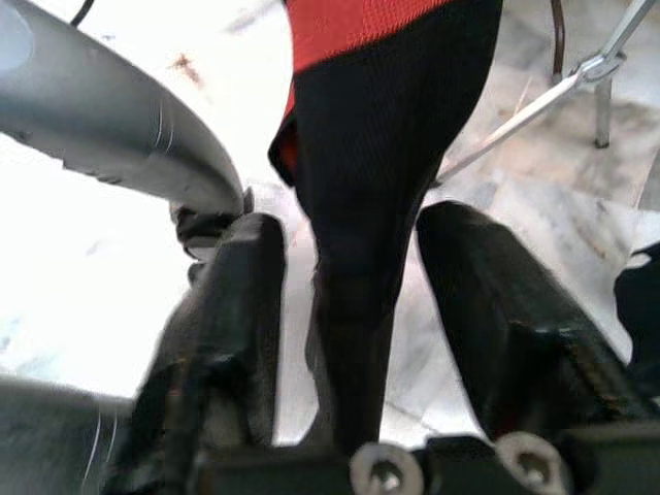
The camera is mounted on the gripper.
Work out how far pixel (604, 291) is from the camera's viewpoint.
889 mm
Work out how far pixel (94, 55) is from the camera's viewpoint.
277 mm
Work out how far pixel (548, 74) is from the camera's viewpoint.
1074 mm
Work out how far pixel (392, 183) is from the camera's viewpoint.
78 mm
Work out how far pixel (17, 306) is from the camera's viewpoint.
911 mm
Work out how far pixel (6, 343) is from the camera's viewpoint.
885 mm
